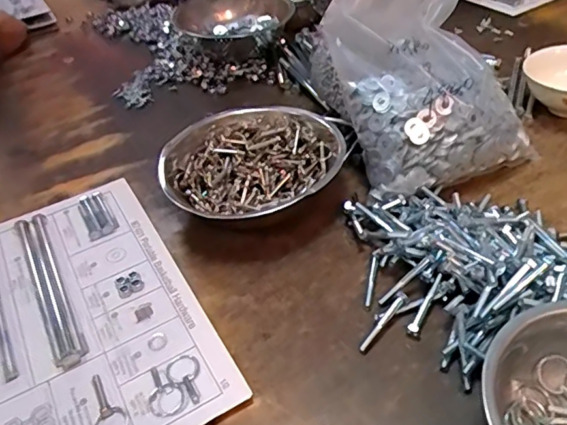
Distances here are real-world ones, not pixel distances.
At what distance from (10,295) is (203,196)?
237 millimetres

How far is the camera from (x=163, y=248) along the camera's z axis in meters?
0.580

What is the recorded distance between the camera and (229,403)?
1.441 ft

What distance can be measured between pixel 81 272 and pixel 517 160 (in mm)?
545

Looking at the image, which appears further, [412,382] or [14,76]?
[14,76]

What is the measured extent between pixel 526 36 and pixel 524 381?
780 mm

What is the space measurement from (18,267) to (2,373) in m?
0.147

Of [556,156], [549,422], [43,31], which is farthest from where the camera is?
[43,31]

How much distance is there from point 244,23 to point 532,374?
824mm

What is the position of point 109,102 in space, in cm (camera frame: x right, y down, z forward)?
(-29.8, -19.0, 88.4)

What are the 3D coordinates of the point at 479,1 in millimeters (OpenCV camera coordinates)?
(413, -444, 1073)

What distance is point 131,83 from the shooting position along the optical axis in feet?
2.975

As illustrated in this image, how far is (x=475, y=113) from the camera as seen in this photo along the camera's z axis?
586 millimetres

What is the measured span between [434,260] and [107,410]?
0.328 meters

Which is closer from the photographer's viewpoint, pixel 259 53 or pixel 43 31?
pixel 259 53

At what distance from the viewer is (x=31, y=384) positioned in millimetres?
465

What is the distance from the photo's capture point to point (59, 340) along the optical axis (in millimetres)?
495

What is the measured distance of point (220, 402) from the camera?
440 millimetres

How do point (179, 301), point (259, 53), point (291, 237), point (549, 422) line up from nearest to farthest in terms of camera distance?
point (549, 422)
point (179, 301)
point (291, 237)
point (259, 53)

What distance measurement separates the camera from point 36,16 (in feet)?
3.768

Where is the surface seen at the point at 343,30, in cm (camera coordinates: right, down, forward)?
(7.6, -22.9, 64.4)

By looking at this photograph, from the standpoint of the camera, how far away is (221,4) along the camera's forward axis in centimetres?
98.1

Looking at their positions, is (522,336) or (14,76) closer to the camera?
(522,336)
